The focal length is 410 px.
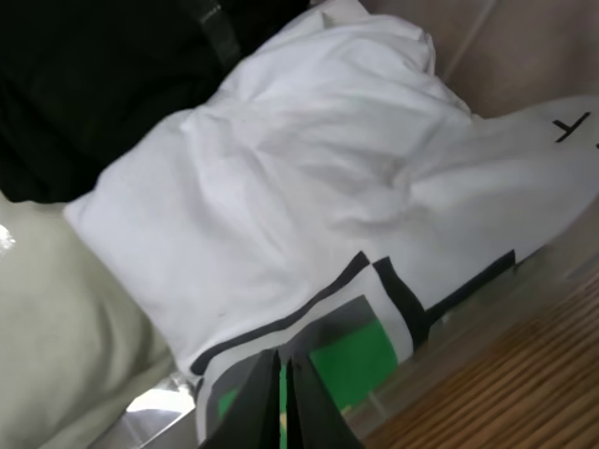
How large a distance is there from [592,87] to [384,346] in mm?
254

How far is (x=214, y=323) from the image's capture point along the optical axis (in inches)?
5.34

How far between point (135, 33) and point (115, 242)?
0.288ft

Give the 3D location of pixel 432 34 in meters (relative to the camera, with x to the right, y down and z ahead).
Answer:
(0.088, -0.126, 0.271)

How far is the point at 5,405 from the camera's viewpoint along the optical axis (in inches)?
6.91

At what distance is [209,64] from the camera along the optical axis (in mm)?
178

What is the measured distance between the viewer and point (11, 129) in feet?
0.568

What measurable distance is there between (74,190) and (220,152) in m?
0.078

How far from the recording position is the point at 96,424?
197 millimetres

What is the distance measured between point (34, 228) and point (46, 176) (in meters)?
0.028

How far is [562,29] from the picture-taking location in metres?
0.268

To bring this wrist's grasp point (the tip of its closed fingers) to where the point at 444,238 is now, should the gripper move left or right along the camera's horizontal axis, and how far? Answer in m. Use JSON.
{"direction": "right", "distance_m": 0.047}

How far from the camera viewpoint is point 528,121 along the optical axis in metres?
0.142

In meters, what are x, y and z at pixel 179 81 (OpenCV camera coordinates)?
(-0.053, -0.062, 0.174)

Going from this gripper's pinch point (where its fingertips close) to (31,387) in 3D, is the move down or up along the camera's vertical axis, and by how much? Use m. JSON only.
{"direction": "down", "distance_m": 0.040}

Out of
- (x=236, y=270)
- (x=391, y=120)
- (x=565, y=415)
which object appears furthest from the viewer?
(x=565, y=415)

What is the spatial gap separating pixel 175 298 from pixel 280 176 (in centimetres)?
5.7

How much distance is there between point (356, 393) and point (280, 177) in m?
0.076

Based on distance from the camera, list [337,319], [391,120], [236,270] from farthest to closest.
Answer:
[391,120] > [236,270] > [337,319]

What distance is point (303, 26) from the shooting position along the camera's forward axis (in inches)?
7.21

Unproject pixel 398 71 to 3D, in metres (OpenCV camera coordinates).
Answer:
(0.042, -0.064, 0.171)

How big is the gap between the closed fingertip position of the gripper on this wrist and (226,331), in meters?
0.044

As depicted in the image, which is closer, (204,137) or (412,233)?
(412,233)

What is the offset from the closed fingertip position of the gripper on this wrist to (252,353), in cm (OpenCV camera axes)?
(-1.1, 0.6, 3.1)

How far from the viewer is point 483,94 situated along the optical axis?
265 mm

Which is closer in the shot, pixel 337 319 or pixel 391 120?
pixel 337 319
